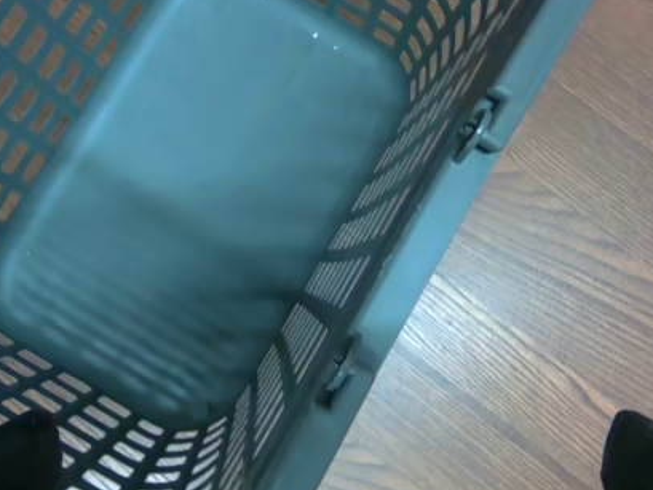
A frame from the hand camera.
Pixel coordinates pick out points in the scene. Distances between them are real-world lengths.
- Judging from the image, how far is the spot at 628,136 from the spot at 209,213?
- 39.0 centimetres.
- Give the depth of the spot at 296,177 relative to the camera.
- 44.3 centimetres.
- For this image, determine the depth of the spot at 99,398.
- 39.7 centimetres.
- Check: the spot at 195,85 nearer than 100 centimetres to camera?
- Yep.
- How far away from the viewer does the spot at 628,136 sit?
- 48.5 centimetres.
